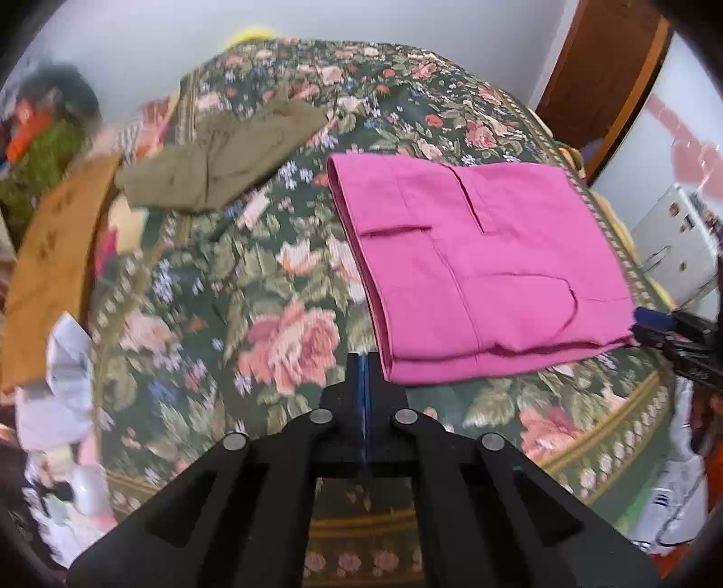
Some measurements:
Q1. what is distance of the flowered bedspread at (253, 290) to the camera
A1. 18.2 cm.

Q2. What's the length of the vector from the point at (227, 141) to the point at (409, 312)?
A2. 42.3 cm.

